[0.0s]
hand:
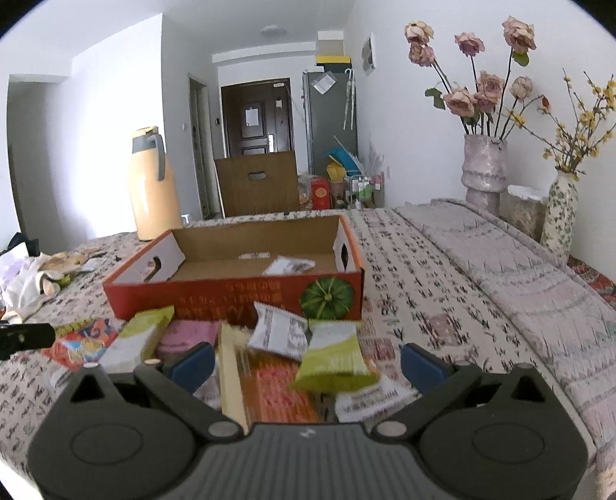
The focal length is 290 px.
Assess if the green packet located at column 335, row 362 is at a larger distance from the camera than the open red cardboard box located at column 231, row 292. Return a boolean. False
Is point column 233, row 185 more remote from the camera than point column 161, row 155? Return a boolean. True
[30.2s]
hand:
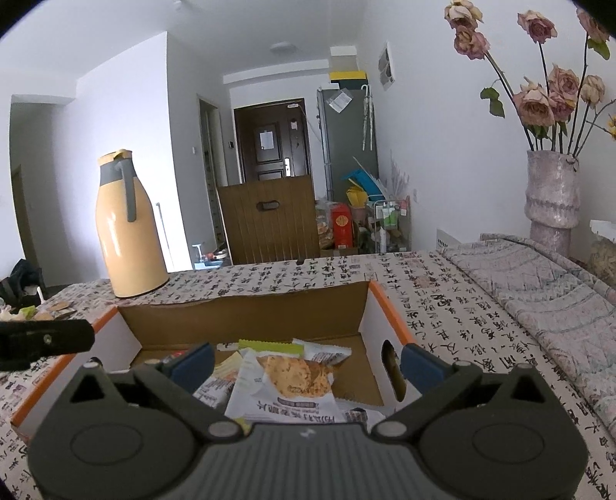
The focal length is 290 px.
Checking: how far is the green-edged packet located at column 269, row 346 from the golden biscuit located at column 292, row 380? Around 6.4 centimetres
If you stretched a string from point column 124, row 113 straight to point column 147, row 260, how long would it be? Around 275.6 centimetres
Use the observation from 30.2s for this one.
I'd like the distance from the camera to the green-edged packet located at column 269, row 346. Around 23.9 centimetres
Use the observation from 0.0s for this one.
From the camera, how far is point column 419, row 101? Around 117.2 centimetres
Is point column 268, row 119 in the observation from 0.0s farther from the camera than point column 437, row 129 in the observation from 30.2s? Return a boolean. True
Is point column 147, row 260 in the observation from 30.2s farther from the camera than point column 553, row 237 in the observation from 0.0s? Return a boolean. True
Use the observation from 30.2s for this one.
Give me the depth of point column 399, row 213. Around 188.8 centimetres
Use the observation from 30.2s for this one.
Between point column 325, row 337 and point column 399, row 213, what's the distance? Around 174.8 centimetres
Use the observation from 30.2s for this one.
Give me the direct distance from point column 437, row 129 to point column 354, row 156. Around 167.3 centimetres
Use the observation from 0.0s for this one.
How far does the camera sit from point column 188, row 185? Around 308.6 centimetres
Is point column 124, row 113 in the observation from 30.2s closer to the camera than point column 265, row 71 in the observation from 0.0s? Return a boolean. True
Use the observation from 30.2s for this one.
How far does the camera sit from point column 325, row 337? Around 33.1 centimetres
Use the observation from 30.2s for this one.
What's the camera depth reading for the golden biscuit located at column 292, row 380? Around 18.1 centimetres
